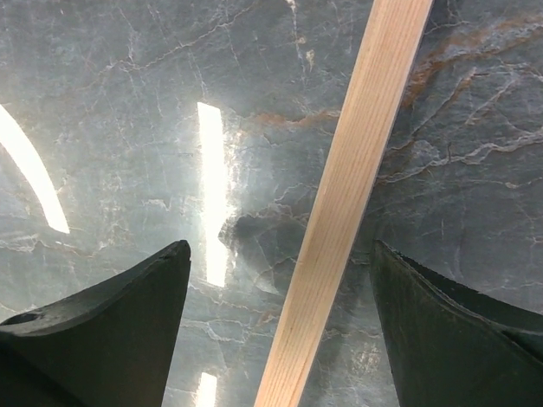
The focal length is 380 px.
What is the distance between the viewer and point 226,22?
0.16 m

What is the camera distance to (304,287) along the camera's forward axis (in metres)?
0.14

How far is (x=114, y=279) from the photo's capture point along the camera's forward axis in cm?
10.3

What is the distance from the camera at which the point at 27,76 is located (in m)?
0.20

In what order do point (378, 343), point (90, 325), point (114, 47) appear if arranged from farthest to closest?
point (114, 47)
point (378, 343)
point (90, 325)

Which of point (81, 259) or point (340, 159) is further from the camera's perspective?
point (81, 259)

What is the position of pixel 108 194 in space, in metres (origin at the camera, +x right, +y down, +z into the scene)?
(-0.083, -0.005, 0.192)

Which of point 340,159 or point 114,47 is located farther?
point 114,47

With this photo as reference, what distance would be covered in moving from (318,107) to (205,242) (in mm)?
80

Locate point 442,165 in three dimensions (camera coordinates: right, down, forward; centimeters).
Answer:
(6.5, -1.4, 13.9)

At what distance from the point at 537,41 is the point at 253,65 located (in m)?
0.10

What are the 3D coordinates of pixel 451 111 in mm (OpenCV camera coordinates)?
(66, -34, 135)

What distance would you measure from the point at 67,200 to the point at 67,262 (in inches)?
1.39

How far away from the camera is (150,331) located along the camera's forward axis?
106 millimetres

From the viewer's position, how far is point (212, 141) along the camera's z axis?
6.64 inches

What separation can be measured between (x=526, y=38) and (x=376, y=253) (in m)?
0.09

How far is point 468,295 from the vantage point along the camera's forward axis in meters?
0.09

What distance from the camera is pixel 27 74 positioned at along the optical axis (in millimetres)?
198

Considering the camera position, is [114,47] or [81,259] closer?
[114,47]

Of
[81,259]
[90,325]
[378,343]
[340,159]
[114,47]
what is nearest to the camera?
[90,325]

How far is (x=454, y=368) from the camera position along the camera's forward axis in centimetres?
7.5

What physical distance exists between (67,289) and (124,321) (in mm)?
148

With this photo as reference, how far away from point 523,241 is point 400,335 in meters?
0.07
